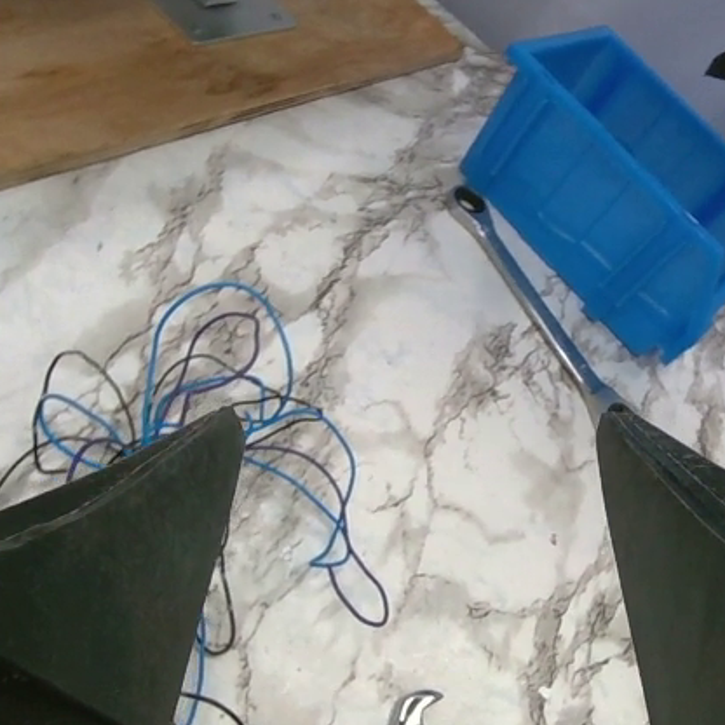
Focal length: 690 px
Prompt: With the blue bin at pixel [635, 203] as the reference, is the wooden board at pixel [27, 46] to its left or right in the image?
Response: left

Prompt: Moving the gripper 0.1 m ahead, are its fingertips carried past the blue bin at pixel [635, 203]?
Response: no

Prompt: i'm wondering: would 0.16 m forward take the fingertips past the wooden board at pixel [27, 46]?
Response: no

